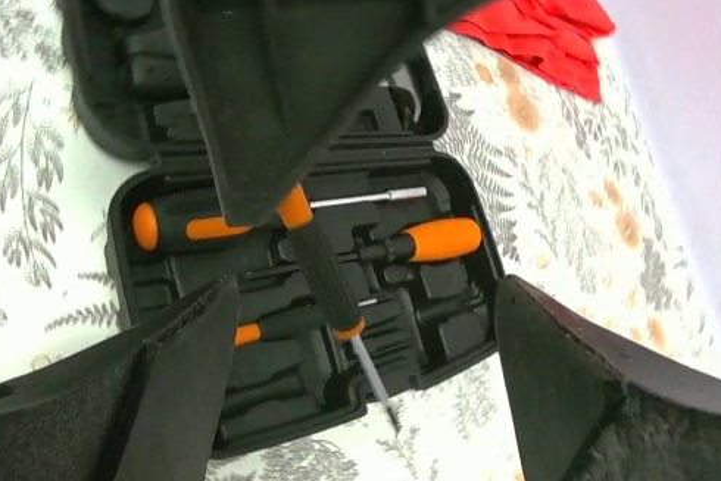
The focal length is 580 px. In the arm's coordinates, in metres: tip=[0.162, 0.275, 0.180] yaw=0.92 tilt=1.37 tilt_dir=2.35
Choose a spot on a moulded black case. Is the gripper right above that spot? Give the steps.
Moulded black case: at (380, 155)
Spot straight below the gripper: (170, 386)
Error right in the image ≈ 0.105 m
Error up in the image ≈ 0.152 m
Image right, in the arm's axes = (cos(yaw), sin(yaw)) = (cos(0.92), sin(0.92)) = (0.606, 0.796)
Image up, in the arm's axes = (-sin(yaw), cos(yaw)) = (-0.796, 0.606)
Move = error right · image right + error up · image up = 0.105 · (0.606, 0.796) + 0.152 · (-0.796, 0.606) = (-0.057, 0.176) m
New position = tip + move = (0.162, 0.275) + (-0.057, 0.176) = (0.105, 0.451) m
Distance to move = √((-0.057)² + 0.176²) = 0.185 m
Lined up (within 0.02 m)? 0.185 ≥ 0.02, so no
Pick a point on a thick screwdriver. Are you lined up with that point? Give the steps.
Thick screwdriver: at (171, 224)
Spot straight below the gripper: (170, 386)
Error right in the image ≈ -0.020 m
Error up in the image ≈ 0.068 m
Image right, in the arm's axes = (cos(yaw), sin(yaw)) = (cos(0.92), sin(0.92)) = (0.606, 0.796)
Image up, in the arm's axes = (-sin(yaw), cos(yaw)) = (-0.796, 0.606)
Move = error right · image right + error up · image up = -0.020 · (0.606, 0.796) + 0.068 · (-0.796, 0.606) = (-0.066, 0.025) m
New position = tip + move = (0.162, 0.275) + (-0.066, 0.025) = (0.096, 0.300) m
Distance to move = √((-0.066)² + 0.025²) = 0.071 m
Lined up (within 0.02 m)? 0.071 ≥ 0.02, so no
